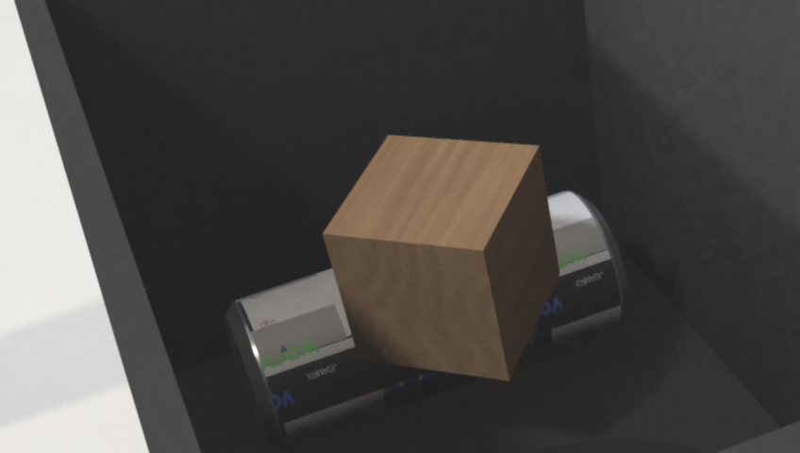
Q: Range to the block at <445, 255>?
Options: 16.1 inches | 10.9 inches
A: 16.1 inches
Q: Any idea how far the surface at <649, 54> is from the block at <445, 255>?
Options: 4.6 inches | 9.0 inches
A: 4.6 inches
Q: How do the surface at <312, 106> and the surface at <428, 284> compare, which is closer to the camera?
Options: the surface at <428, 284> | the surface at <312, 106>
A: the surface at <428, 284>
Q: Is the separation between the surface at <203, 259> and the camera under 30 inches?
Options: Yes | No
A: Yes
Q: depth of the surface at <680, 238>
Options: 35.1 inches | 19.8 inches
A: 19.8 inches
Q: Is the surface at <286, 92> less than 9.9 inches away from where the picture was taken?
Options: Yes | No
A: No
